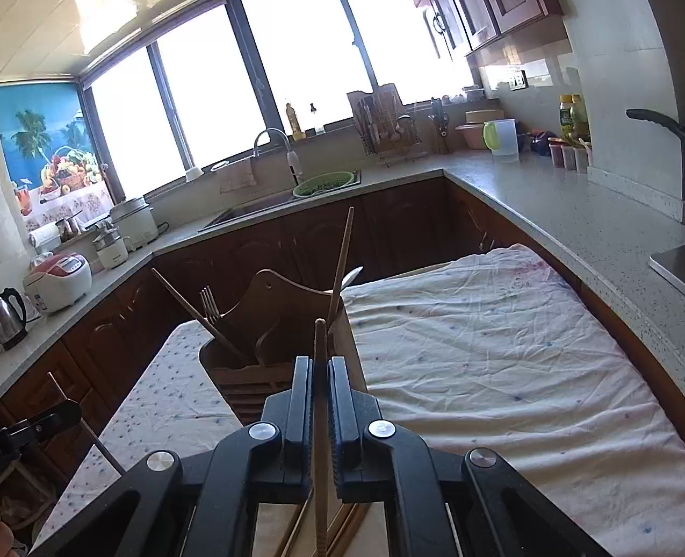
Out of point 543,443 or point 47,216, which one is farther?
point 47,216

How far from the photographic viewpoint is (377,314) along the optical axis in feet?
1.771

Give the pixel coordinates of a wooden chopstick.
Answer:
(321, 422)

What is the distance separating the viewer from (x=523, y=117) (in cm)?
134.3

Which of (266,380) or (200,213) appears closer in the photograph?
(266,380)

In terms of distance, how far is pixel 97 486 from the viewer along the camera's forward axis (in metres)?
0.299

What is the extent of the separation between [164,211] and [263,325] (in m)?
2.012

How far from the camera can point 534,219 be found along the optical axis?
57.6 centimetres

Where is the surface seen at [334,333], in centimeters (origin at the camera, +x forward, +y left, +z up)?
(29.0, 0.7, -4.9)

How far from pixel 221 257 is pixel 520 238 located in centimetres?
125.5

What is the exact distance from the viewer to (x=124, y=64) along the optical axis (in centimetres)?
164.4

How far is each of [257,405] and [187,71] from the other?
2.271 m

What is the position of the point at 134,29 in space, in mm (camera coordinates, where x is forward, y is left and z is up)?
(1486, 1418, 1786)

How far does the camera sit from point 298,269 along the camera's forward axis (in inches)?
58.02

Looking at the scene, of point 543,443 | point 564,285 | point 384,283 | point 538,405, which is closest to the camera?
point 543,443

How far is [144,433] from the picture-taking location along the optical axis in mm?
396

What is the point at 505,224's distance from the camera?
2.392 feet

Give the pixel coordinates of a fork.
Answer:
(208, 301)

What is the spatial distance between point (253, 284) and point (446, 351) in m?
0.259
